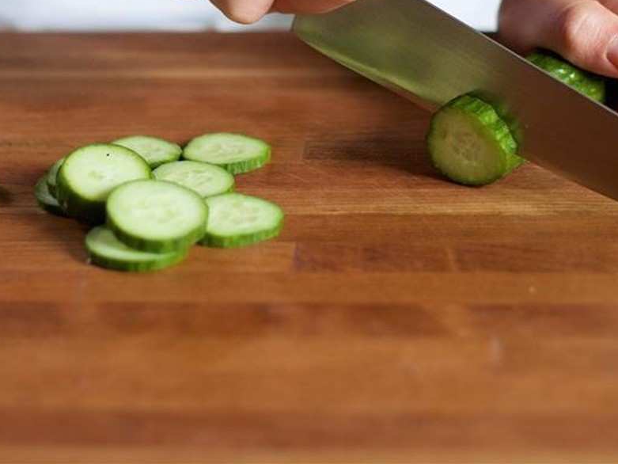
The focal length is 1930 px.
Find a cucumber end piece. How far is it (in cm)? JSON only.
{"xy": [471, 142], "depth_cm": 75.8}
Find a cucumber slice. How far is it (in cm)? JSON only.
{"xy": [126, 253], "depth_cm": 70.3}
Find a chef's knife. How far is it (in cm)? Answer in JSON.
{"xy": [536, 108], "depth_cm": 76.2}
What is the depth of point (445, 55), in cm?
79.2
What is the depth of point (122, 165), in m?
0.748
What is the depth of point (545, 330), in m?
0.665
